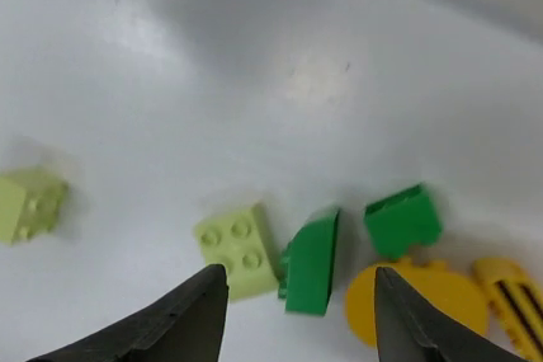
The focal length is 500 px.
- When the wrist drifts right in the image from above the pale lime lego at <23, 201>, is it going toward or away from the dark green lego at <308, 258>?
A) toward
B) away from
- A
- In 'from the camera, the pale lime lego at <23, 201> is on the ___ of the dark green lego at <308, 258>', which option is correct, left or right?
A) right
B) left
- B
